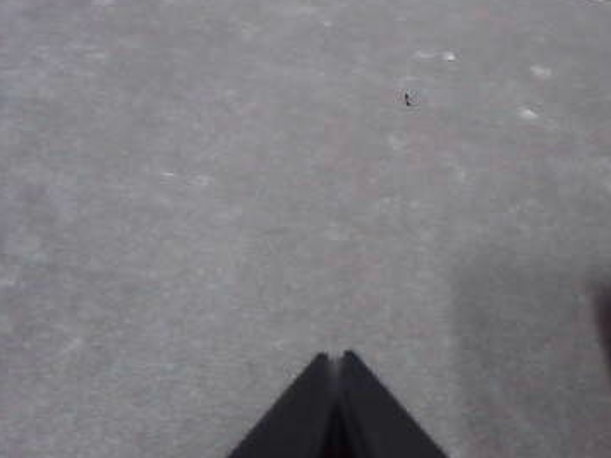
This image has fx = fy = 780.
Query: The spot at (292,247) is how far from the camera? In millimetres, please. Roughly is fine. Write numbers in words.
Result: Three hundred forty-nine millimetres.
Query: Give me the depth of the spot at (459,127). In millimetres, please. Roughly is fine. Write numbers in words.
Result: Four hundred sixty-two millimetres.
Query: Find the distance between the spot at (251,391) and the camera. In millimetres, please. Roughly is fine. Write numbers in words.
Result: Two hundred eighty millimetres.
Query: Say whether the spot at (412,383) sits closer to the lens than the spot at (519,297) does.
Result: Yes.
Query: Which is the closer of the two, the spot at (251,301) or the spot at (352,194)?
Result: The spot at (251,301).
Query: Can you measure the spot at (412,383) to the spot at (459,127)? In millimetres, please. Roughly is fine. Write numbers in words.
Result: Two hundred thirteen millimetres.
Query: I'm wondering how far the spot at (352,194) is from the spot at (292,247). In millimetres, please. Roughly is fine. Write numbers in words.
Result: Fifty-six millimetres.
